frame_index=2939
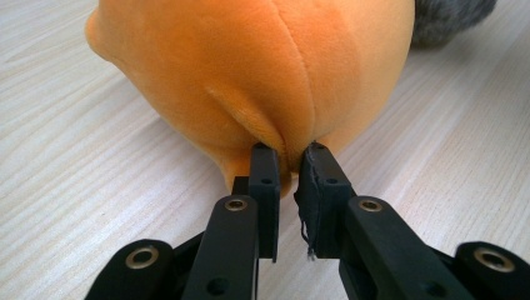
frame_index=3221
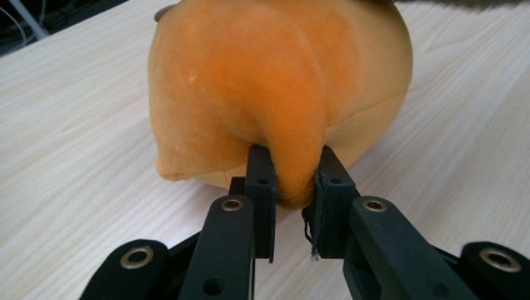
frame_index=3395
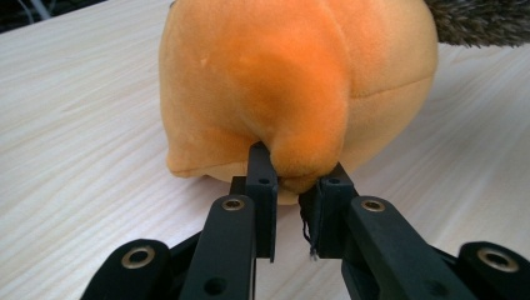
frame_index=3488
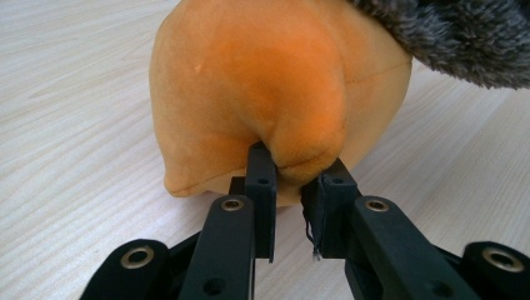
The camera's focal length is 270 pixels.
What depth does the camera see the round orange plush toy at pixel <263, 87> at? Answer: 73 mm
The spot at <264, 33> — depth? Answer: 70 mm
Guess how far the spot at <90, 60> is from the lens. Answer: 230 mm
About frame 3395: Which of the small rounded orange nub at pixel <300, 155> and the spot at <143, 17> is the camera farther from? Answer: the spot at <143, 17>
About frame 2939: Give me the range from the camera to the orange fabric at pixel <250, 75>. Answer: 74 mm
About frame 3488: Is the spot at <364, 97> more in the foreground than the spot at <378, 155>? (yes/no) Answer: yes
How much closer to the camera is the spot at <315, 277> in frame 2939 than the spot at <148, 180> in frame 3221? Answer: 65 mm
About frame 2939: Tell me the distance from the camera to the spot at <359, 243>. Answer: 62 mm
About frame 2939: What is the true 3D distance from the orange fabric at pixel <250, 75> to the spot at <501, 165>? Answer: 166 mm
